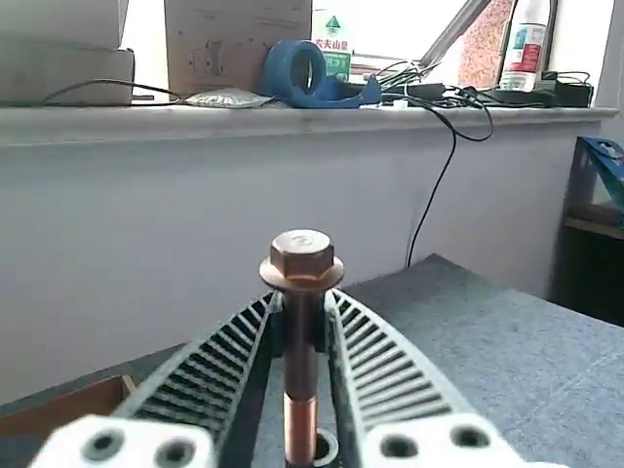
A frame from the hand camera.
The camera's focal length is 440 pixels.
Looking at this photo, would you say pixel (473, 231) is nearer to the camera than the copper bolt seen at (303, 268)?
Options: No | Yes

No

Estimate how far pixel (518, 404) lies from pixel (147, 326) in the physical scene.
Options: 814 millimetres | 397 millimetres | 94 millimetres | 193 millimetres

397 millimetres

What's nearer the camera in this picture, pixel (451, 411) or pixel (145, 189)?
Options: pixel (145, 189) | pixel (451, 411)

pixel (451, 411)

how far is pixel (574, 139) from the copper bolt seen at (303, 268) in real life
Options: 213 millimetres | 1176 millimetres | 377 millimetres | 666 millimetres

1176 millimetres

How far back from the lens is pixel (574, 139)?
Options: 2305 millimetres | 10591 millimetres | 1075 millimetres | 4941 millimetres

1075 millimetres

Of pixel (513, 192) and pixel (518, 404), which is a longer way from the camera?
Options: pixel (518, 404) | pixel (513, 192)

pixel (513, 192)

